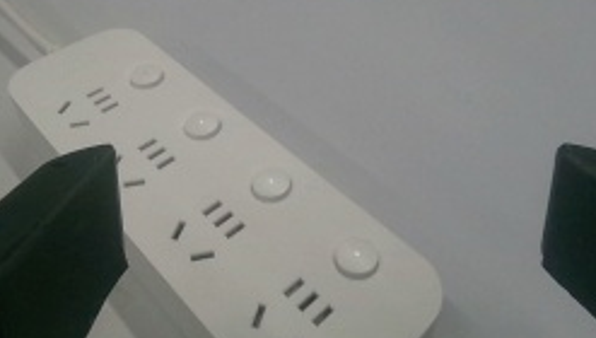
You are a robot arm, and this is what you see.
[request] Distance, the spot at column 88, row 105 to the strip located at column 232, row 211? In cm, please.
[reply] 8.5 cm
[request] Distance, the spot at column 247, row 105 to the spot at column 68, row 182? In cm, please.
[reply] 19.4 cm
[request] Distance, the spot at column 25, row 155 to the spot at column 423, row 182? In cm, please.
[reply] 18.5 cm
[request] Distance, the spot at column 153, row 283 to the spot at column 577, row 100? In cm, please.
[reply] 23.5 cm
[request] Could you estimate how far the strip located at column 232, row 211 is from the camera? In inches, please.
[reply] 7.3 in
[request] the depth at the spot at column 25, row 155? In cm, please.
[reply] 24.0 cm
